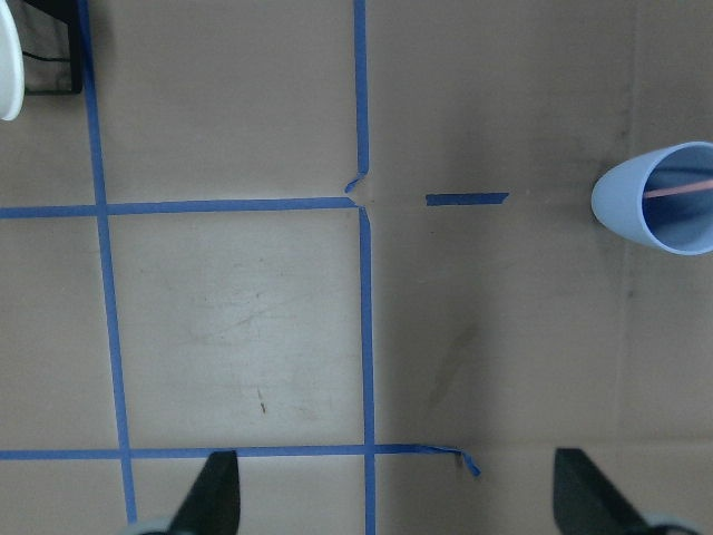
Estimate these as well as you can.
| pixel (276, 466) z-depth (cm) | 51 |
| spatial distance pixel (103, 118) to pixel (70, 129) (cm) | 3 |
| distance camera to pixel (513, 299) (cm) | 48 |
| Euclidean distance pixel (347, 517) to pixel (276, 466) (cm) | 9 |
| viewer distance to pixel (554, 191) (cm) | 46 |
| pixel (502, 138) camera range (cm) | 46 |
